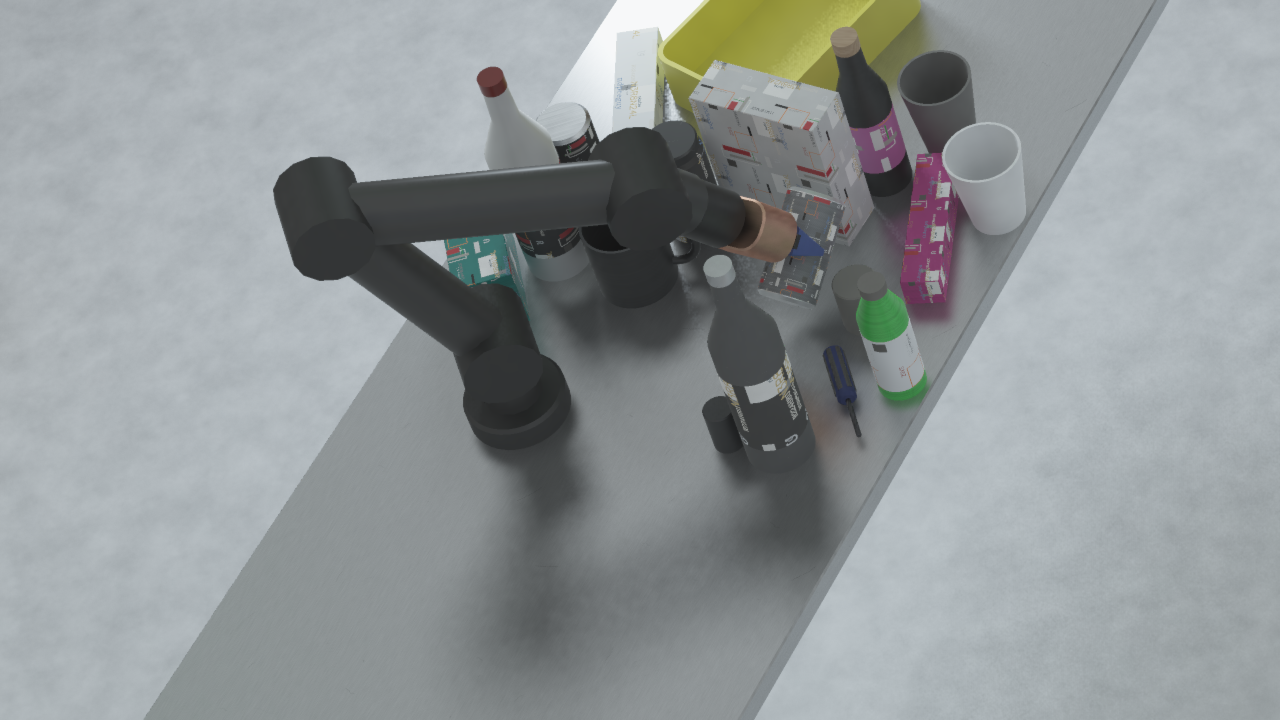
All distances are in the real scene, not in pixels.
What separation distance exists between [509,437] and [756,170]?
0.404m

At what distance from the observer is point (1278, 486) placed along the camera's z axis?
229.14 inches

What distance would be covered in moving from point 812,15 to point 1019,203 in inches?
17.16

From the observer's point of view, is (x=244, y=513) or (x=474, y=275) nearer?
(x=474, y=275)

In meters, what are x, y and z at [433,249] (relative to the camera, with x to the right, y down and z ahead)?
(-0.290, -0.155, 6.440)

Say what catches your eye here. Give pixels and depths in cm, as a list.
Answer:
- cylinder (721, 425): 488.5 cm
- bottle (870, 118): 500.8 cm

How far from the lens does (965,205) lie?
500.6cm

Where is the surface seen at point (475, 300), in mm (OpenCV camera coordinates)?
(-175, -63, 4880)

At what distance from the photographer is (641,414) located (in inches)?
196.40

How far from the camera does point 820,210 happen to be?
16.203 ft

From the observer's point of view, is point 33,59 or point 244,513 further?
point 33,59

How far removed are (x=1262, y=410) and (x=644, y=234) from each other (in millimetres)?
1408

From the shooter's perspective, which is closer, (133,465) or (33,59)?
(133,465)

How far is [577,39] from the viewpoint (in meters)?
6.636

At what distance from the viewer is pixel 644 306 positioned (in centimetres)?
508.7

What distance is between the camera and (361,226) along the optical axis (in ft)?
15.427

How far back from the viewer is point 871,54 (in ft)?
17.172

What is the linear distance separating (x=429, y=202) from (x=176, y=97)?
2102 mm
